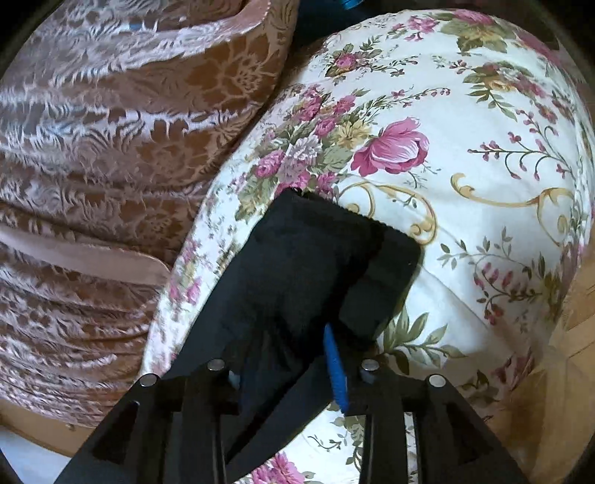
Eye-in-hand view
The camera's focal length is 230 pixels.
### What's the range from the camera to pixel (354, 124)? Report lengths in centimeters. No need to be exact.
19 centimeters

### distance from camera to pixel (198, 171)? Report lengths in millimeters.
507 millimeters

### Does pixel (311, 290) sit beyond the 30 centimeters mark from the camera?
nope

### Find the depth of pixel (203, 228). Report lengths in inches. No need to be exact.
17 inches

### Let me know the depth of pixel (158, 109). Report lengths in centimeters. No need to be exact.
33 centimeters

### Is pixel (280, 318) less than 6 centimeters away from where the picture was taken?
nope

